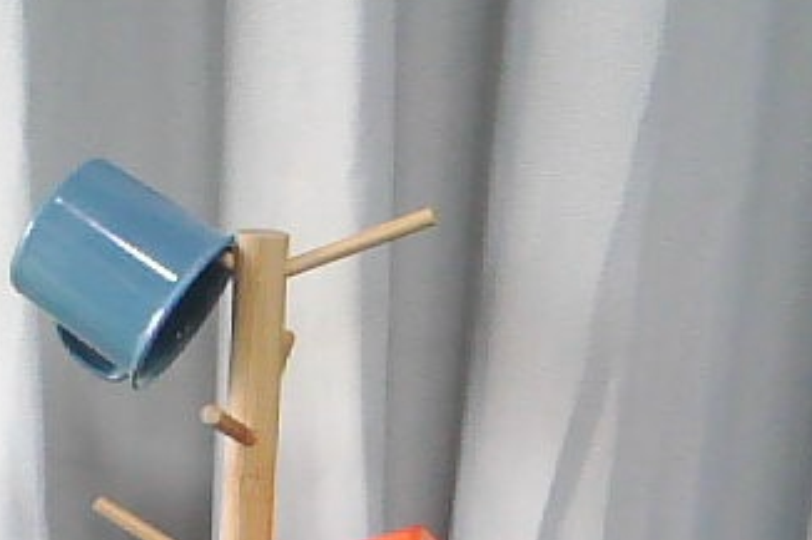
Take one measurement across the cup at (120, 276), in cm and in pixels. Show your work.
Physical size ~ 8.1 cm
Endpoints: (33, 218), (199, 328)
Size in pixels = sqrt((199 - 33)**2 + (328 - 218)**2) = 199 px
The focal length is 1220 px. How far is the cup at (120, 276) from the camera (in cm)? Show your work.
Distance from the camera = focal length * physical size / size in pixels = 1220 * 8.1 / 199 = 49.7 cm
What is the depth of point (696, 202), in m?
0.58
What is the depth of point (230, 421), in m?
0.46
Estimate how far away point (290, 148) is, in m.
0.61
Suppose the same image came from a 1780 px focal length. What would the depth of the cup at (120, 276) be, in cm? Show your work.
Distance from the camera = focal length * physical size / size in pixels = 1780 * 8.1 / 199 = 72.5 cm
